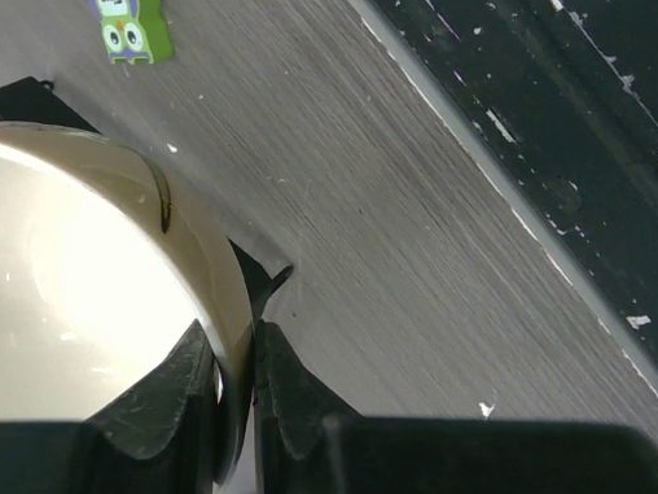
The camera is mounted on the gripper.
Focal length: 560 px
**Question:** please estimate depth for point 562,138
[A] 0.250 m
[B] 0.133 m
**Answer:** A

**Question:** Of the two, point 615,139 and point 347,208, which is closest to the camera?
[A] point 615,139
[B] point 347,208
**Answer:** A

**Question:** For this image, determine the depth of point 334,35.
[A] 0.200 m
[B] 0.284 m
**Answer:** B

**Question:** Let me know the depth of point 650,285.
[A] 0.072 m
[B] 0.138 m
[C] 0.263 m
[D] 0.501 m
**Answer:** C

